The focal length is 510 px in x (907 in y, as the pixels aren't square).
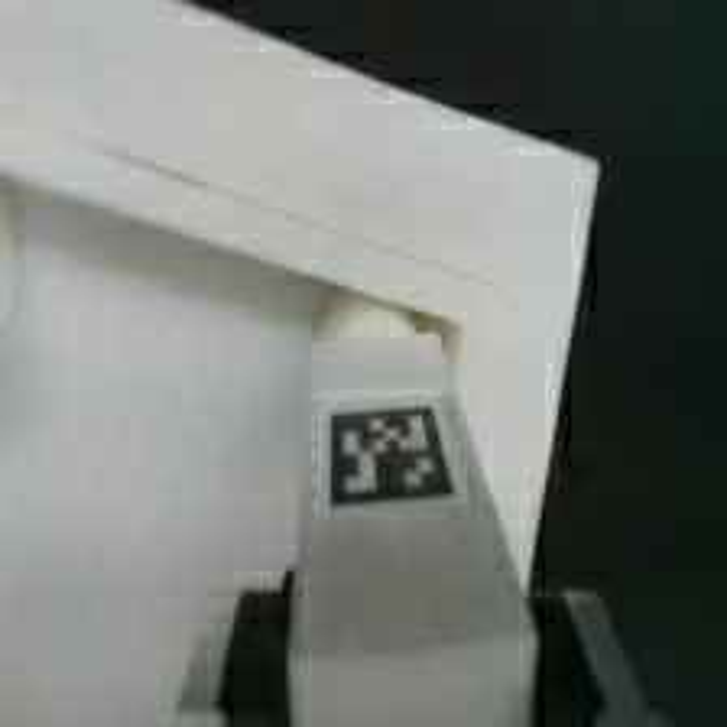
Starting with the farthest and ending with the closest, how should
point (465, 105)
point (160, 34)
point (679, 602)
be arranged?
point (679, 602) > point (465, 105) > point (160, 34)

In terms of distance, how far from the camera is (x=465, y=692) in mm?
63

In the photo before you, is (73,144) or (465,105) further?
(465,105)

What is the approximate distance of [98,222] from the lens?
14.1cm

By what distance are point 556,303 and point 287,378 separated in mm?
75

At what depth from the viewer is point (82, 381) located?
0.148 meters

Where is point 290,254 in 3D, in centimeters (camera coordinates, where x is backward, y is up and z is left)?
(-11.8, 1.3, 1.8)

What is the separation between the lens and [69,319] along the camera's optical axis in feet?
0.476

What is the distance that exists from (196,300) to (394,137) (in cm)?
6.6

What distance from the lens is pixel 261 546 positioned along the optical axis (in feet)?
0.522

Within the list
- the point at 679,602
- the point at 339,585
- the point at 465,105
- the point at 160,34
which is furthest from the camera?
the point at 679,602

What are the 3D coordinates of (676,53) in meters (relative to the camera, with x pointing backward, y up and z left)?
(-0.143, 0.048, -0.086)

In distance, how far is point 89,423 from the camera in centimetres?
15.0

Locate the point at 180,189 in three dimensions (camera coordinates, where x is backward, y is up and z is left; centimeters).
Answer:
(-11.4, 2.1, 4.2)

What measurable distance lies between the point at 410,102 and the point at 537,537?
94 millimetres

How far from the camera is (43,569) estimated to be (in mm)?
157

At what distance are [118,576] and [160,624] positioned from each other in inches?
0.60

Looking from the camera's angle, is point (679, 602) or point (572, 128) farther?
point (679, 602)

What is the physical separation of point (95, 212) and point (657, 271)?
161mm

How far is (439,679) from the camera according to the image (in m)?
0.062

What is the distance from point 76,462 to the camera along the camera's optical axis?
0.152 metres

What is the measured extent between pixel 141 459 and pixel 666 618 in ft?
0.565
